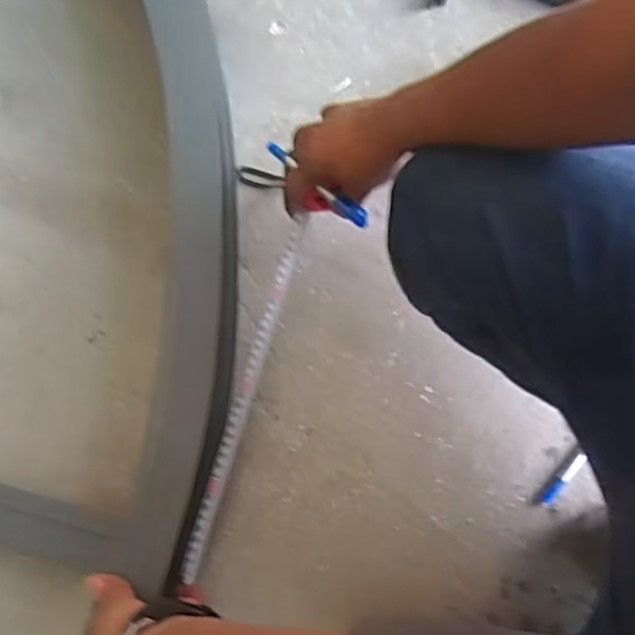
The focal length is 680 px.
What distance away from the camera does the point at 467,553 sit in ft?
2.135

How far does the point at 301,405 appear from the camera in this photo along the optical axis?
0.707 meters

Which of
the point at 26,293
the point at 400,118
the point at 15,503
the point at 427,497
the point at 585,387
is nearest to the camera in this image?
the point at 585,387

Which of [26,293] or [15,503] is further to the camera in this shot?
[26,293]

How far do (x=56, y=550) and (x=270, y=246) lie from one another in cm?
38.8

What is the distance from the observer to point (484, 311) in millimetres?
482

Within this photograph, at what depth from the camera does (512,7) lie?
88.0 cm

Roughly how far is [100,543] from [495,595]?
0.373 m

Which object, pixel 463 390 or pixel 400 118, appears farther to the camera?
pixel 463 390

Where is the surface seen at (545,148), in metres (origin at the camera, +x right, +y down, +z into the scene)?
(0.153, -0.112, 0.463)

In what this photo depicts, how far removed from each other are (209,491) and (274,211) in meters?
0.331

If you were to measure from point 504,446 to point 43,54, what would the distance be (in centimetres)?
72.3

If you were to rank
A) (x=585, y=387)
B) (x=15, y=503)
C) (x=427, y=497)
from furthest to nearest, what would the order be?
(x=427, y=497) → (x=15, y=503) → (x=585, y=387)

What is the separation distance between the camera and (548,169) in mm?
471

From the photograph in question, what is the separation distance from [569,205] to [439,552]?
365 millimetres

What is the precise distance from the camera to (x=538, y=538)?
65.3 centimetres

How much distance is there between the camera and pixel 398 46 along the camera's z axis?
87.7 centimetres

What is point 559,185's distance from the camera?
1.516 feet

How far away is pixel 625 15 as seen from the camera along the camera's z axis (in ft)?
1.224

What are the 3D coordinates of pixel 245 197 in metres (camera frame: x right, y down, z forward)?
(-0.083, -0.137, 0.793)

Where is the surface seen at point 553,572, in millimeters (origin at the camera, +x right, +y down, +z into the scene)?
(229, 248, 644)

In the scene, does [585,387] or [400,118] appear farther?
[400,118]

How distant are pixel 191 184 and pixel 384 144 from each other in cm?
29.1
